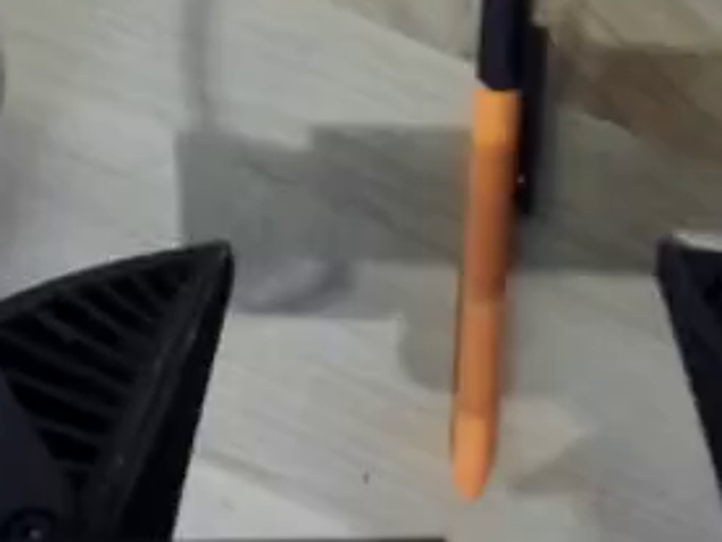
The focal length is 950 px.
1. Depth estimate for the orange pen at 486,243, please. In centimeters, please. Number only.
21.6
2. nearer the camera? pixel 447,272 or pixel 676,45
pixel 676,45
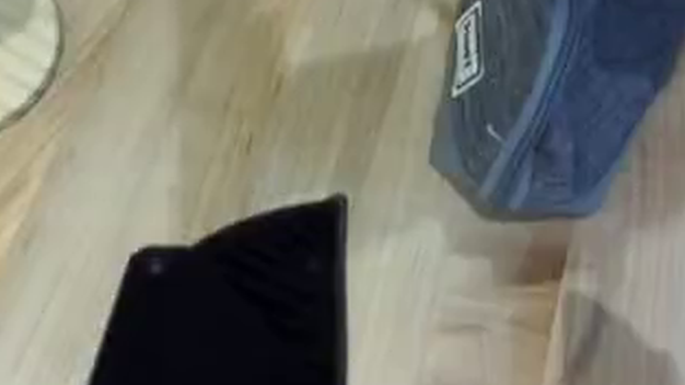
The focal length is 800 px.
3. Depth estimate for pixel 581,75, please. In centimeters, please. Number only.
29.2
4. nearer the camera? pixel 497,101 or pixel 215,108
pixel 497,101
